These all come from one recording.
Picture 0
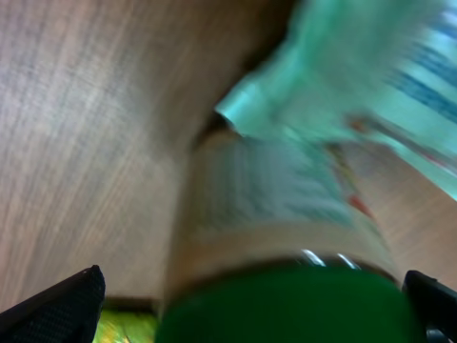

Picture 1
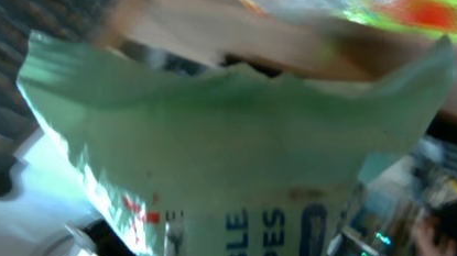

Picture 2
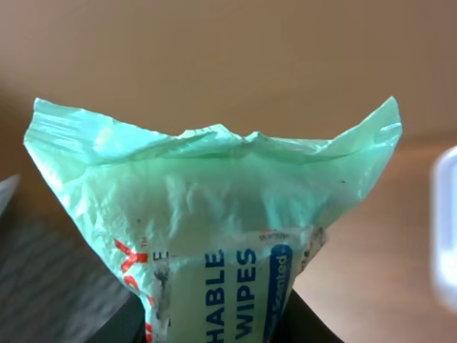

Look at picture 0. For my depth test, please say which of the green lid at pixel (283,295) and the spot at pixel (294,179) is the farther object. the spot at pixel (294,179)
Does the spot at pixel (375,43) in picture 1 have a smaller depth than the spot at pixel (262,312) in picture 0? no
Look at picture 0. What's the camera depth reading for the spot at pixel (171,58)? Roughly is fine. 100 millimeters
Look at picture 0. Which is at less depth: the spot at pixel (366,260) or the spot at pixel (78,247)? the spot at pixel (366,260)
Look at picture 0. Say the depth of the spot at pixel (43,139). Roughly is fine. 120 millimeters
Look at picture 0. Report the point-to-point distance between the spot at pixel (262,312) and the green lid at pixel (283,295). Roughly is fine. 5 millimeters
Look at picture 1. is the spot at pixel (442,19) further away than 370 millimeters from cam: no
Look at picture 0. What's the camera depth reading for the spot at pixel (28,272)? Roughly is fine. 176 millimeters
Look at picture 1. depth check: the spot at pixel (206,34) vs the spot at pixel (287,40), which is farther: the spot at pixel (206,34)
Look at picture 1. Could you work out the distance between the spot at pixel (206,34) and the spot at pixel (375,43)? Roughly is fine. 263 millimeters
